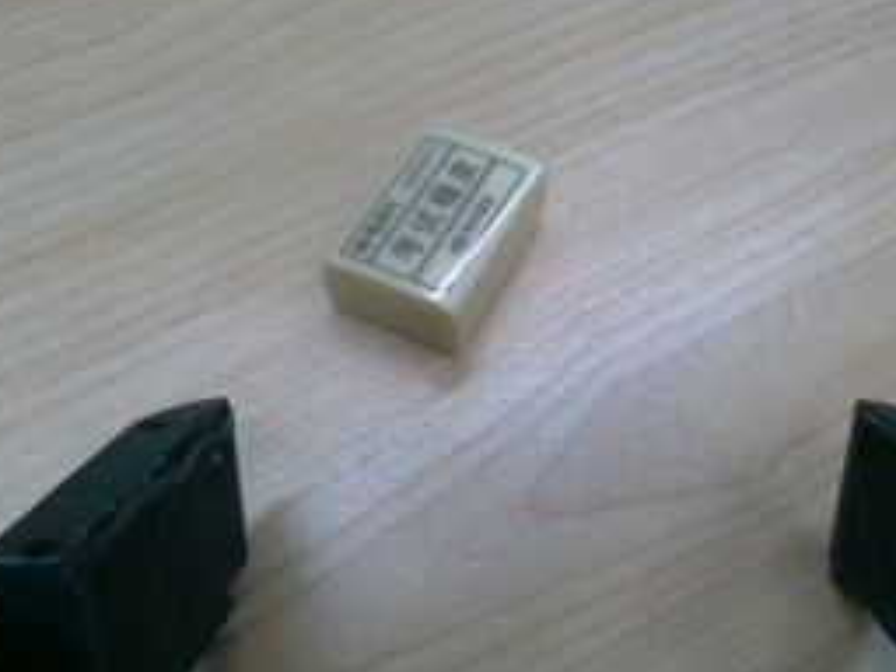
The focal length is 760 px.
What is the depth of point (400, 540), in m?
0.105
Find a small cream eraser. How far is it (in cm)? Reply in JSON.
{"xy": [421, 260], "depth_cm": 11.1}
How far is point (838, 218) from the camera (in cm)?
13.2
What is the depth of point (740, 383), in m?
0.117
